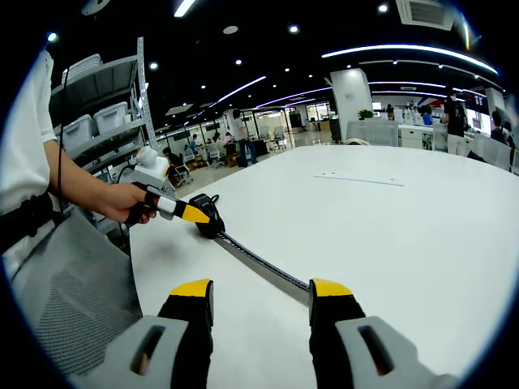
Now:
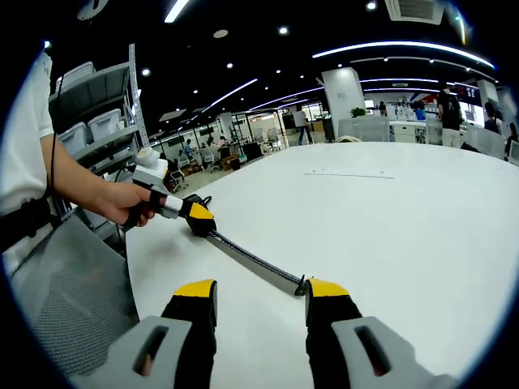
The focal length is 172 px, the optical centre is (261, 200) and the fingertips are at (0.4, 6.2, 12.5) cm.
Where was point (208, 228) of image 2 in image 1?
[216, 230]
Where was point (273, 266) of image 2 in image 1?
[275, 267]
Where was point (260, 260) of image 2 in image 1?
[263, 261]
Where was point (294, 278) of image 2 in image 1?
[296, 280]
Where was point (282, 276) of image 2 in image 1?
[284, 278]
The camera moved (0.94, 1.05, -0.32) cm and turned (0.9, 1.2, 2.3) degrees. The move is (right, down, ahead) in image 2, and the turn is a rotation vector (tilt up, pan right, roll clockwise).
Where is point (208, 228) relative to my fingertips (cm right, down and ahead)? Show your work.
Match in image 1: (216, 230)
Lens distortion: small
With the camera's turn undone = (216, 230) rotated by (-0.9, -1.2, -2.3) degrees = (213, 235)
Shift in y = 235 - 228 = 7 px, too small to triangulate
Depth by eye ≈ 34.5 cm
Right of the camera ≈ -11.1 cm
Down from the camera ≈ 5.9 cm
From the fingertips = (right, down, depth) - fingertips = (-11.1, 5.9, 34.5) - (0.4, 6.2, 12.5) = (-11.5, -0.3, 22.0) cm
Between the fingers? no
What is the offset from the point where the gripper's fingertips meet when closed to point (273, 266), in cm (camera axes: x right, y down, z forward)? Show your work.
Match in image 1: (275, 267)
Lens distortion: small
With the camera's turn undone = (275, 267) rotated by (-0.9, -1.2, -2.3) degrees = (274, 269)
Shift in y = 269 - 266 = 3 px, too small to triangulate
Depth by eye ≈ 21.4 cm
Right of the camera ≈ 1.5 cm
Down from the camera ≈ 8.6 cm
From the fingertips = (right, down, depth) - fingertips = (1.5, 8.6, 21.4) - (0.4, 6.2, 12.5) = (1.1, 2.4, 8.9) cm
Between the fingers? no
